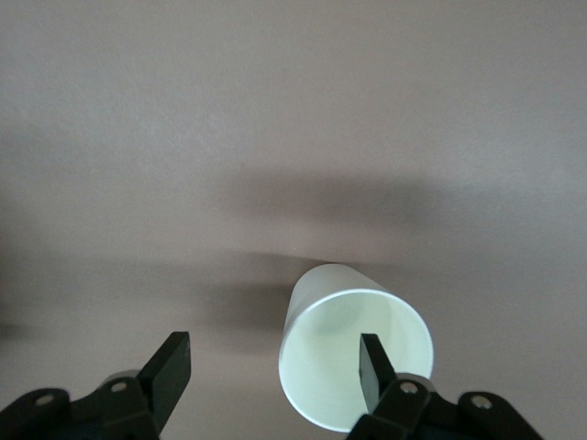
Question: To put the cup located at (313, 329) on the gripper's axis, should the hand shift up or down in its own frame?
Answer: In gripper coordinates, the vertical direction toward the cup located at (313, 329) is down.

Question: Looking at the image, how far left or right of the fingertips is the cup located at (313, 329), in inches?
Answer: The left/right gap between the gripper fingers and the cup located at (313, 329) measures 0.9 inches right.

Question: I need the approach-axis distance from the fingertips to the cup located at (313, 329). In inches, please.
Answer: Along the tool axis, the cup located at (313, 329) sits beyond the tool tip by 3.5 inches.

